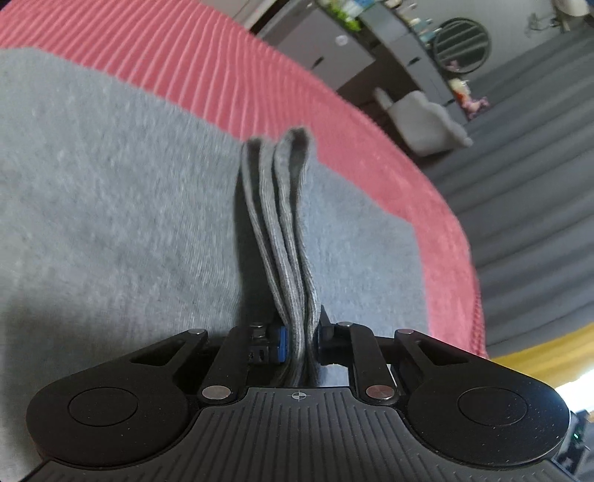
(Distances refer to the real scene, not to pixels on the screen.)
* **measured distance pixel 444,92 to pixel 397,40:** 49.1 centimeters
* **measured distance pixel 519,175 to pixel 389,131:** 85.9 centimeters
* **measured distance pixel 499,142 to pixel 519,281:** 87.9 centimeters
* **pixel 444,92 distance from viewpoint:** 135.8 centimeters
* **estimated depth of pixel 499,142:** 131.8 centimeters
